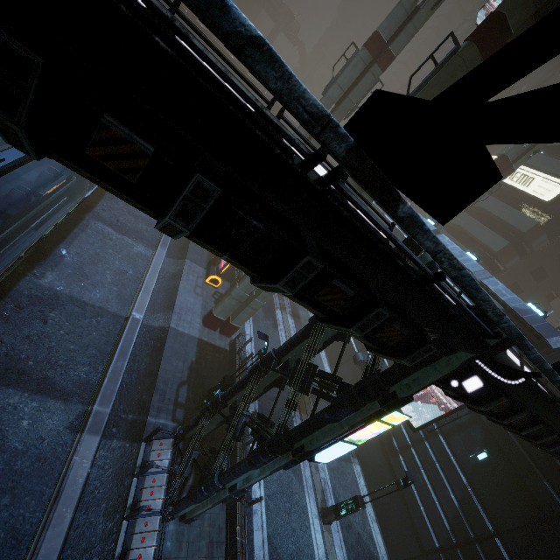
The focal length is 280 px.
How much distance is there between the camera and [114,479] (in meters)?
10.2

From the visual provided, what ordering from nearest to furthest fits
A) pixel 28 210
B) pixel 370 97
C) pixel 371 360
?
pixel 370 97
pixel 371 360
pixel 28 210

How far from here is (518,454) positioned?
13406 mm

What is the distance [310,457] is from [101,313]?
1267 cm

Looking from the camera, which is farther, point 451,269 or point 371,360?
point 371,360

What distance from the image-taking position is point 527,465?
13031 millimetres

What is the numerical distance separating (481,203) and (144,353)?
39.4m

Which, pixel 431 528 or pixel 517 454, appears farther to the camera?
pixel 431 528

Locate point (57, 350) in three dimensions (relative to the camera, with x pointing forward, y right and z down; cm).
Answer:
(1208, -961, 304)

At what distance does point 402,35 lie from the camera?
18.4 metres

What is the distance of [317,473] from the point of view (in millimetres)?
15898

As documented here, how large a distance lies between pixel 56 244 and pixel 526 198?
42590mm

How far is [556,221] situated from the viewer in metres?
29.0

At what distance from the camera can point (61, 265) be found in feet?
48.8

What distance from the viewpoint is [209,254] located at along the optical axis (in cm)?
2370

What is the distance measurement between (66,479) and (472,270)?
24210 mm

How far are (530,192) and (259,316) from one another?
105 ft

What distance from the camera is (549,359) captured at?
15469 millimetres

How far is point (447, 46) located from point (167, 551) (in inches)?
3222

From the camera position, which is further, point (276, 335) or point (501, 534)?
point (276, 335)

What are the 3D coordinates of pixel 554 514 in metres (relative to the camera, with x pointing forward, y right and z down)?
(11.82, 11.58, 9.92)

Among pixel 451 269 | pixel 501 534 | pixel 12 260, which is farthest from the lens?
pixel 501 534

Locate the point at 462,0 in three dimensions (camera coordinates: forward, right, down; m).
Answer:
(66.25, 43.17, -66.15)
